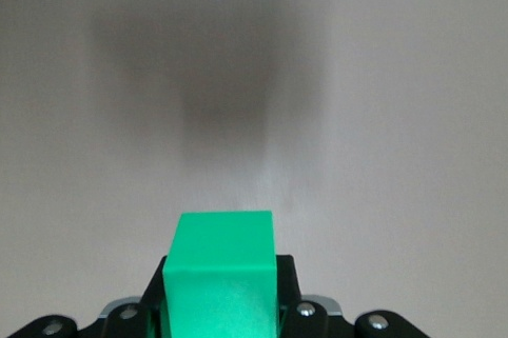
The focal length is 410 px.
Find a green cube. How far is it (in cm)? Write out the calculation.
Location: (220, 271)
Edges: (165, 285), (276, 282)
Size in the image = sqrt((276 - 165)^2 + (285 - 282)^2) = 111 px
Physical size: about 3.4 cm
Depth = focal length * physical size / size in the image = 410 * 3.4 / 111 = 12.6 cm
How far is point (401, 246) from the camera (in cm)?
26.7
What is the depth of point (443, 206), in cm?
26.4
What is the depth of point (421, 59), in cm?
25.3
